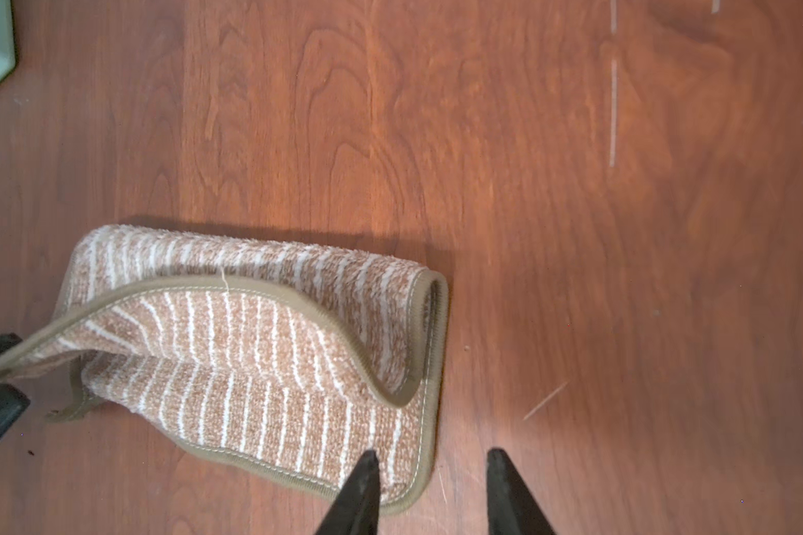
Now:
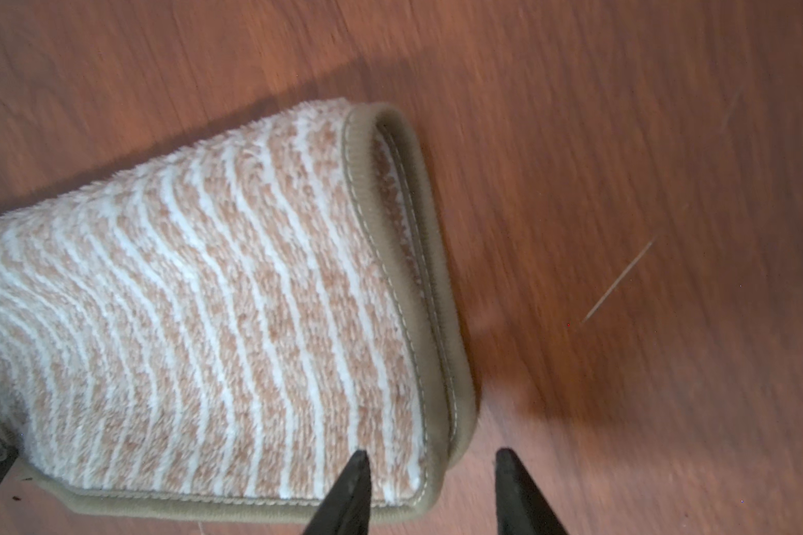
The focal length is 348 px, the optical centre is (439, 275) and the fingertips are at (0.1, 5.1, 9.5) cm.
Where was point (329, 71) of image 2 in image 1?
[409, 231]
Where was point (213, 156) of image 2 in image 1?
[333, 259]
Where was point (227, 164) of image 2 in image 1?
[340, 267]
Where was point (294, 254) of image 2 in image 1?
[354, 326]
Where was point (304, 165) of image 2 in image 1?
[381, 287]
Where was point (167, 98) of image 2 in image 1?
[308, 210]
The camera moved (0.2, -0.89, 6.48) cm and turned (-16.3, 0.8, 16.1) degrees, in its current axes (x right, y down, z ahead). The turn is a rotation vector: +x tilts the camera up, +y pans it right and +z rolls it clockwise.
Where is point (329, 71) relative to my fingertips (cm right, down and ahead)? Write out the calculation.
Match in image 1: (409, 231)
Lens distortion: small, but non-square pixels can throw off triangulation
Estimated depth ≈ 10.4 cm
Right of the camera ≈ -3.3 cm
Down from the camera ≈ -5.7 cm
From the fingertips = (right, down, depth) - fingertips = (-3.3, -5.7, 10.4) - (0.1, 5.1, 9.5) = (-3.4, -10.8, 0.9) cm
Between the fingers? no
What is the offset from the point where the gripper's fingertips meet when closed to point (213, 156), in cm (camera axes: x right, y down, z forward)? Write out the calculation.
Match in image 1: (333, 259)
Lens distortion: small
Without the rotation = (333, 259) rotated by (16.3, -0.8, -16.1) degrees = (308, 190)
Shift in x = 308 - 213 = 95 px
Pixels from centre = 308 - 439 = -131 px
Depth = (focal length · move right - pixels from centre · move ahead) / shift = (348 · 0.2 - (-131) · 6.48) / 95 = (69.6 - (-848.88)) / 95 = 918.48 / 95 = 9.7 cm
Right of the camera ≈ -6.3 cm
Down from the camera ≈ -3.1 cm
From the fingertips = (right, down, depth) - fingertips = (-6.3, -3.1, 9.7) - (0.1, 5.1, 9.5) = (-6.4, -8.2, 0.2) cm
Between the fingers? no
